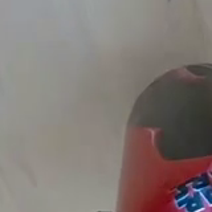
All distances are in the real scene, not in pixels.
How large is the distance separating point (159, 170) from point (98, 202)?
0.405 feet

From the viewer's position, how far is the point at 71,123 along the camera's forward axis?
0.204 meters

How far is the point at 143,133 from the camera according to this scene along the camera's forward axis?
12.5 cm

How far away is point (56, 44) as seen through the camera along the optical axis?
7.81 inches

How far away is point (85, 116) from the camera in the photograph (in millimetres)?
202

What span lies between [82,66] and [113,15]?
0.026 metres

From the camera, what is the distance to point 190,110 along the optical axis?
0.120 meters

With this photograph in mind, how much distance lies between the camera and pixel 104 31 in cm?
19.4

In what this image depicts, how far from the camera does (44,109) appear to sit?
20.5 centimetres

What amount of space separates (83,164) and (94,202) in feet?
0.064

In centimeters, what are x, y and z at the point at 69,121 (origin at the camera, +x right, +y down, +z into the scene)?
(-1.6, 0.7, 20.4)

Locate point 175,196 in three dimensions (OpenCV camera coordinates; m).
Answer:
(0.013, 0.017, 0.079)

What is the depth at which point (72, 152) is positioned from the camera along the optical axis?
0.679 ft

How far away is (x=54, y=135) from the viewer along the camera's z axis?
0.207m

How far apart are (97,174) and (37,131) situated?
0.110ft

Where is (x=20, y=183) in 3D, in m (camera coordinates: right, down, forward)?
(-0.040, 0.038, 0.215)
